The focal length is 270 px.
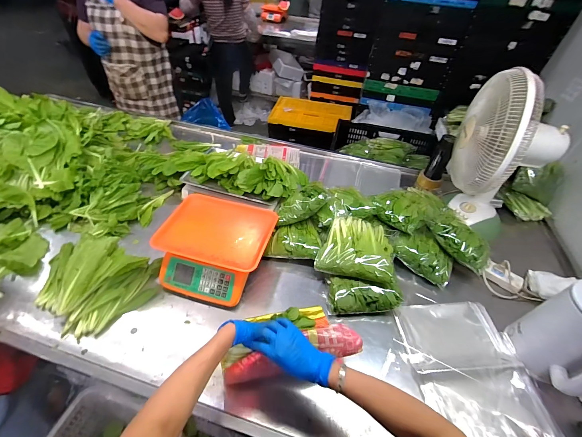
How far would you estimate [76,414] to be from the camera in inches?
38.27

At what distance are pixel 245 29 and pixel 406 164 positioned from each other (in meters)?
1.940

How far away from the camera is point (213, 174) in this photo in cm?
86.6

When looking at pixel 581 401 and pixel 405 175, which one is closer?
pixel 581 401

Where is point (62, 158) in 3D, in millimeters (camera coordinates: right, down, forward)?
(-754, -198, 905)

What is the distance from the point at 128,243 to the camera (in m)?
0.848

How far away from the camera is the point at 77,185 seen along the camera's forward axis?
871mm

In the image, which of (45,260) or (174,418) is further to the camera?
(45,260)

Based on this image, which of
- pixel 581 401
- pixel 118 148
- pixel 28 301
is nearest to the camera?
pixel 581 401

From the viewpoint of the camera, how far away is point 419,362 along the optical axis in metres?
0.636

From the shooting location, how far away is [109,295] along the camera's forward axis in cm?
69.0

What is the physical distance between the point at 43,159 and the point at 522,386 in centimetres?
143.6

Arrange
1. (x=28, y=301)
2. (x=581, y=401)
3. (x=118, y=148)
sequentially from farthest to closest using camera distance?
(x=118, y=148) → (x=28, y=301) → (x=581, y=401)

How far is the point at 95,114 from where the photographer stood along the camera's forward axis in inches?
51.83

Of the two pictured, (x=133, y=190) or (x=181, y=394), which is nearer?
(x=181, y=394)

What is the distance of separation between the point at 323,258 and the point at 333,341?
0.784 ft

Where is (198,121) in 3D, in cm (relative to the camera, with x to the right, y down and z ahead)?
(-48.6, -51.3, 144.8)

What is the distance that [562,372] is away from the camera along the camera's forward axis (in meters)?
0.560

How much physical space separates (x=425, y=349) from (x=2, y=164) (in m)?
1.323

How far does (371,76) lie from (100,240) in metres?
1.452

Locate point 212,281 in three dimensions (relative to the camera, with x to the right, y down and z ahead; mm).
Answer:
(-203, 164, 713)

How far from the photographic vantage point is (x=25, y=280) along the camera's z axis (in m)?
0.751

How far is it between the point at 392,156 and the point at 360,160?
16.7 cm
